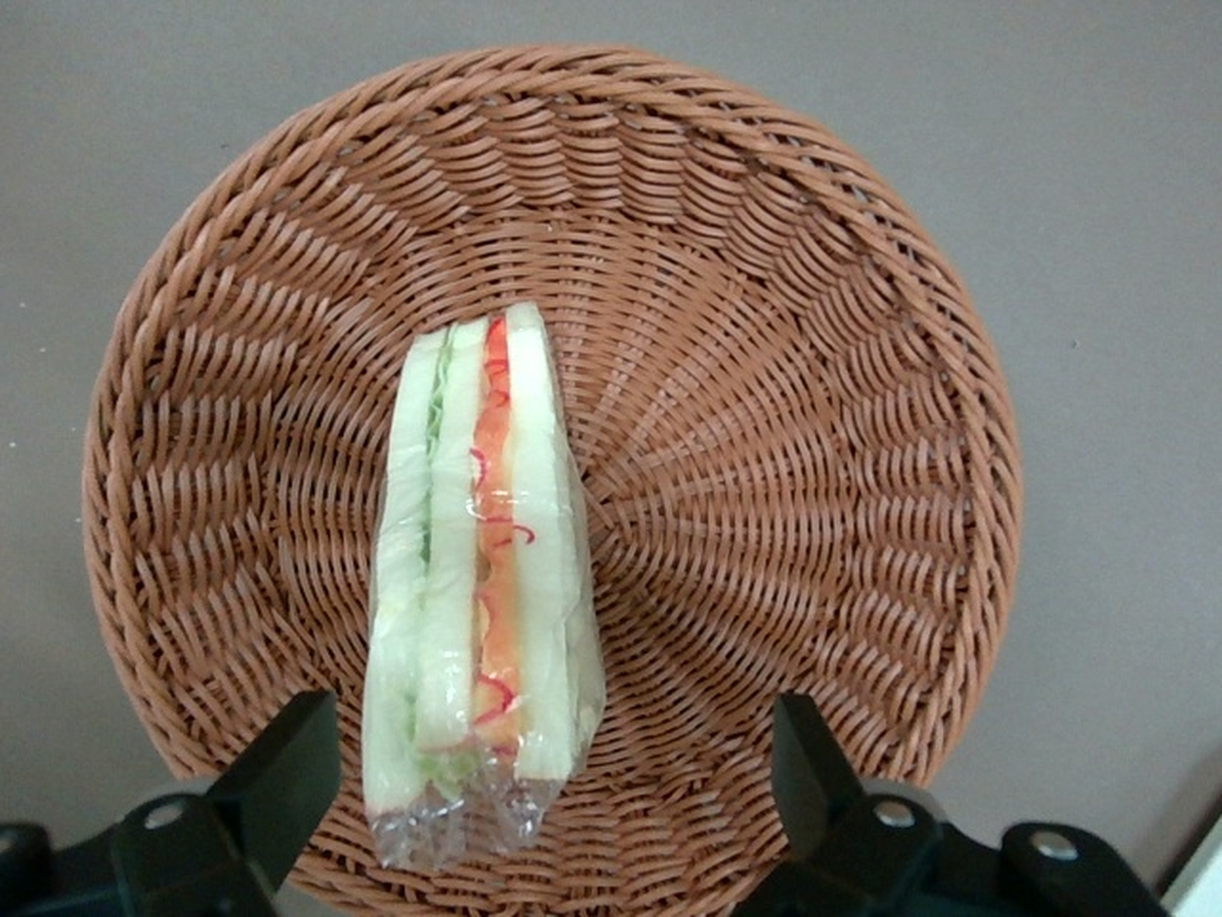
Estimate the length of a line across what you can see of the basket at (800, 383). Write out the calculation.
Real span: about 29.0 cm
Opposite edges: (84, 481), (1020, 481)
Span in pixels = 1020 - 84 = 936 px
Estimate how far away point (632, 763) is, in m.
0.286
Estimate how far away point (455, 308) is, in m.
0.263
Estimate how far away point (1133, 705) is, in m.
0.300
